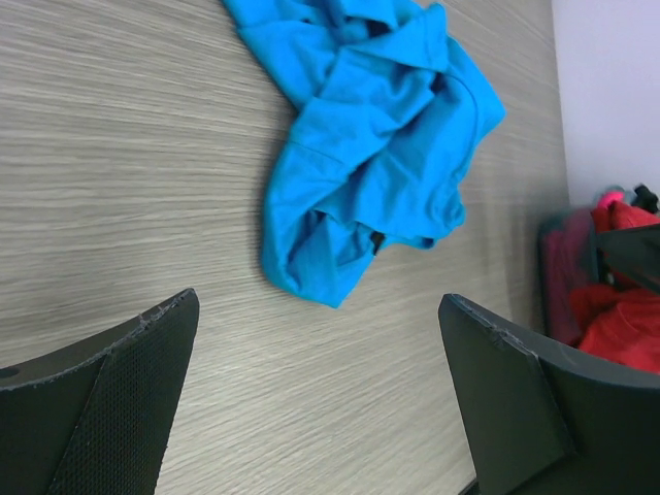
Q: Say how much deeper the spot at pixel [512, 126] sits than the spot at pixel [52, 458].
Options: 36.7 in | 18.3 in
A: 18.3 in
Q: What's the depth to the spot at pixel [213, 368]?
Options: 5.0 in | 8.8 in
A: 8.8 in
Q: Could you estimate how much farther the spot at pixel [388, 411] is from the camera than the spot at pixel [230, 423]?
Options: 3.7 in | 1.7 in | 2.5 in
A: 3.7 in
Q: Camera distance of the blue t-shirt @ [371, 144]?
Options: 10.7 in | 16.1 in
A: 10.7 in
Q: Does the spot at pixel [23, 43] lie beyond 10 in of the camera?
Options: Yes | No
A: No
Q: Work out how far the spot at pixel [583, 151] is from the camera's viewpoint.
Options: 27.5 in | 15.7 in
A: 27.5 in
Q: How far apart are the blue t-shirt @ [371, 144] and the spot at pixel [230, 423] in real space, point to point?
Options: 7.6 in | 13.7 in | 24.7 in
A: 7.6 in
